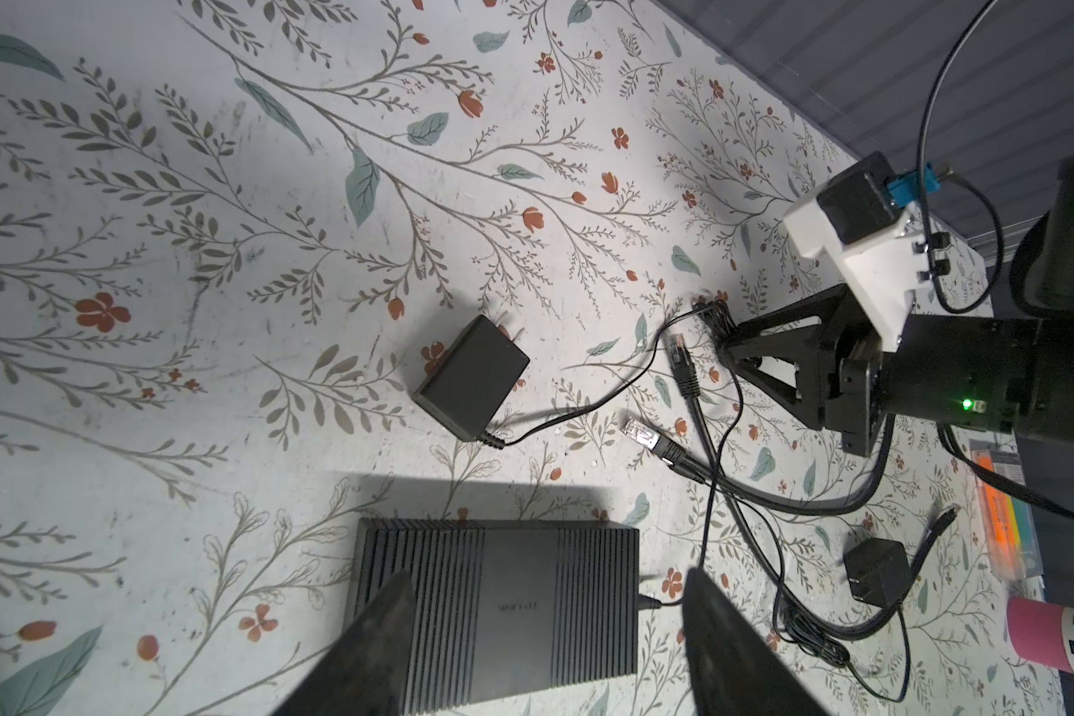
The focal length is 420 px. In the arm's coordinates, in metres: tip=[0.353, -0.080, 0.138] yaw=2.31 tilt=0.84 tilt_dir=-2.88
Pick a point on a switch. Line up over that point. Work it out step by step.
Switch: pixel (493, 600)
Going straight down, the gripper lands at: (438, 539)
Error right in the picture ≈ 0.027 m
Error up in the picture ≈ -0.027 m
Picture right, in the arm's axes = (cos(yaw), sin(yaw)) = (cos(2.31), sin(2.31)) = (-0.674, 0.739)
Picture up, in the arm's axes = (-sin(yaw), cos(yaw)) = (-0.739, -0.674)
Move = error right × picture right + error up × picture up = 0.027 × (-0.674, 0.739) + (-0.027) × (-0.739, -0.674) = (0.002, 0.038) m
Goal = tip + move = (0.353, -0.080) + (0.002, 0.038) = (0.355, -0.042) m
Distance to move = √(0.002² + 0.038²) = 0.038 m
Already lined up (within 0.02 m)? 0.038 ≥ 0.02, so no
